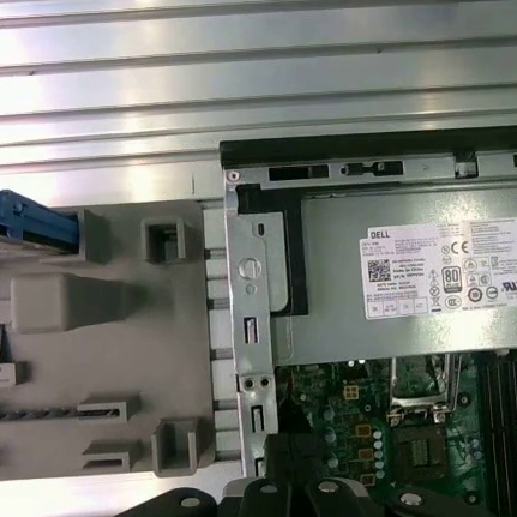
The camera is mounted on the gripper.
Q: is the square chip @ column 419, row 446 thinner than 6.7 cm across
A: yes
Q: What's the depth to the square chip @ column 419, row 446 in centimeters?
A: 35.7 cm
